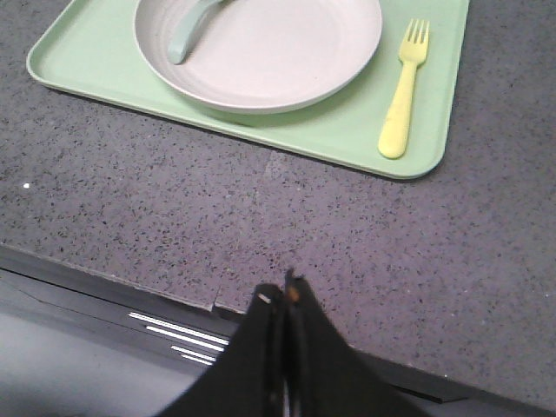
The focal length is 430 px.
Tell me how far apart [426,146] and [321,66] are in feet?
0.399

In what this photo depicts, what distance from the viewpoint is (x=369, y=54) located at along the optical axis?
36.6 centimetres

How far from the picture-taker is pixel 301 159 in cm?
34.9

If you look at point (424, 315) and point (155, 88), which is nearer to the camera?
point (424, 315)

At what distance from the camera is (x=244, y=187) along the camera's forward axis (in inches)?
13.27

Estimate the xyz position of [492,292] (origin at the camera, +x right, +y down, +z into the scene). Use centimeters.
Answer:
(14.8, 6.4, 29.5)

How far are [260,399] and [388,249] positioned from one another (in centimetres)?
26.0

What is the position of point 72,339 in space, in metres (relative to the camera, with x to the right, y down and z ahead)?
(-0.511, 0.355, 1.088)

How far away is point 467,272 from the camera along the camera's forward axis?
0.990 feet

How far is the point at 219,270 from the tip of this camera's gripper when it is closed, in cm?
19.3

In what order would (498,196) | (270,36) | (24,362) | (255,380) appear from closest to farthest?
(255,380) < (498,196) < (270,36) < (24,362)

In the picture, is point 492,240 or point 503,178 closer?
point 492,240

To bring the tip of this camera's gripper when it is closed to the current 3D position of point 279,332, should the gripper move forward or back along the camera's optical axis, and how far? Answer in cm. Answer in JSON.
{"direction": "back", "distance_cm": 2.8}

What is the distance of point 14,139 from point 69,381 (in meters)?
0.890

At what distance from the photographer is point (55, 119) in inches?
14.60

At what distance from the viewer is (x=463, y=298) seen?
293 mm

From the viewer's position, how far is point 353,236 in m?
0.316

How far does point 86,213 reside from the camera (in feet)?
1.074

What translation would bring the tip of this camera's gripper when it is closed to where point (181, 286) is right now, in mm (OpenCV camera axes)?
(-69, 29, 182)

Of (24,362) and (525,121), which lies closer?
(525,121)

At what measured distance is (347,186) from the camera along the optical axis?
337mm

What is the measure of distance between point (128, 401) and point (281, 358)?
1.095 metres

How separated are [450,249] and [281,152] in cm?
14.8

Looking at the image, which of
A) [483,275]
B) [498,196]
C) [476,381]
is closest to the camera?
[476,381]

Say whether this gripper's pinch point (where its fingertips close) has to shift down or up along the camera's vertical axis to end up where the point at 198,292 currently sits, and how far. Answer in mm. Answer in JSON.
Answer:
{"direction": "down", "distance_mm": 33}

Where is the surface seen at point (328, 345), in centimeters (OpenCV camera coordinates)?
(1.0, 2.8, 8.1)

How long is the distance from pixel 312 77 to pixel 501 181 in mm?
179
